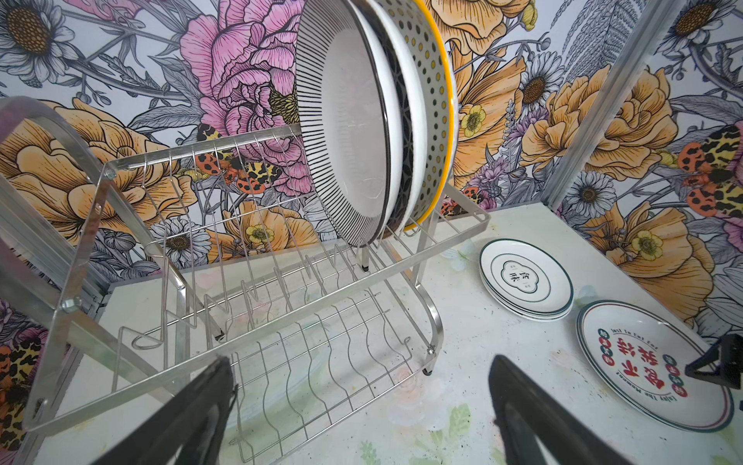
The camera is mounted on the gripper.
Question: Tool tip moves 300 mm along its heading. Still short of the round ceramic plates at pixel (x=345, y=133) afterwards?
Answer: no

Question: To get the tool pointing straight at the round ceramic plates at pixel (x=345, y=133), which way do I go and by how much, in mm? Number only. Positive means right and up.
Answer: [-15, +41]

